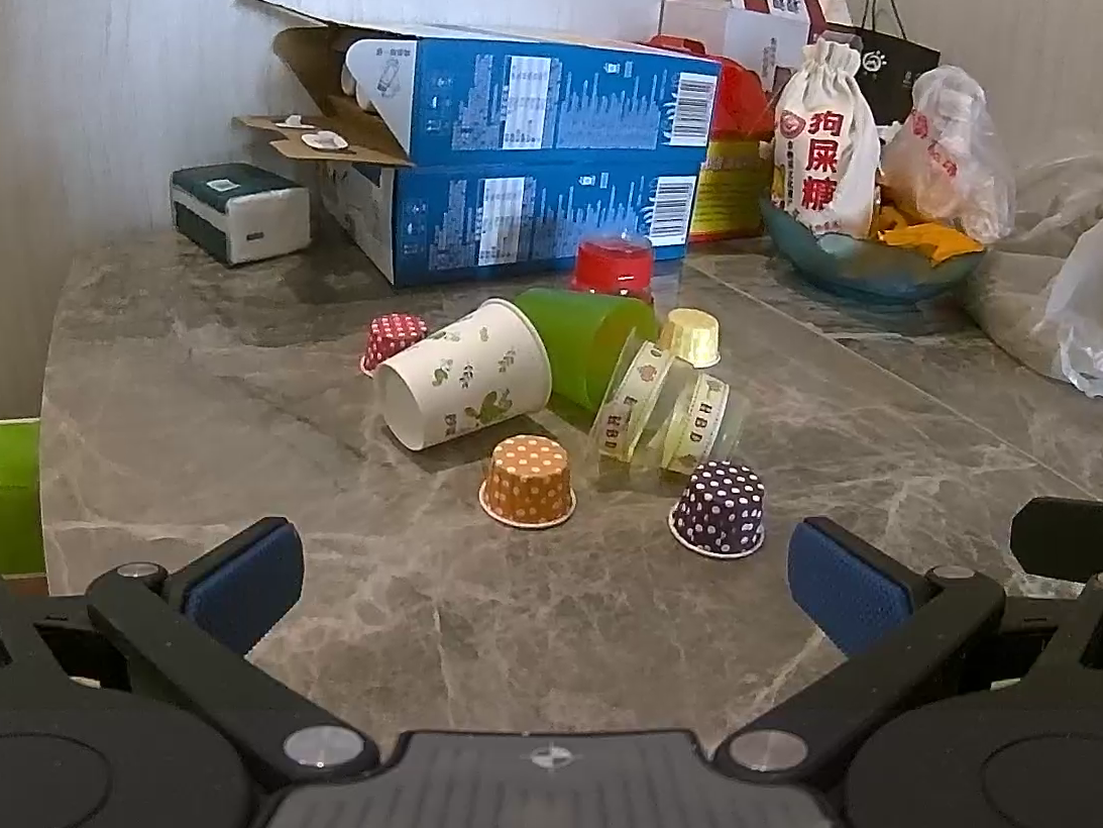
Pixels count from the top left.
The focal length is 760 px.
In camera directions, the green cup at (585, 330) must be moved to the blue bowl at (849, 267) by 26cm right, 7cm up and 22cm forward.
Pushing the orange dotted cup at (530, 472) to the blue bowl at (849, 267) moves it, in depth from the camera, farther
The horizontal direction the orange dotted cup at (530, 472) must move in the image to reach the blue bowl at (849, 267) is right.
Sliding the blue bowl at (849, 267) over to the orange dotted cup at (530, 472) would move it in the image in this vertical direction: down.
